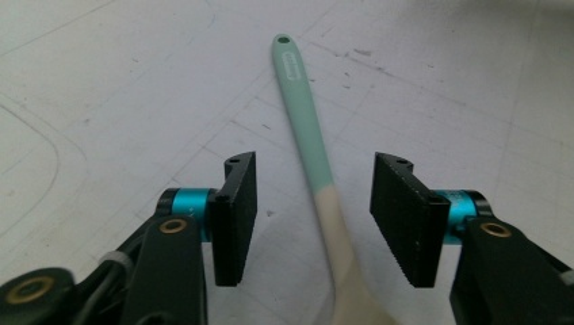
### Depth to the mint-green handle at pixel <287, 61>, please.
~161 mm

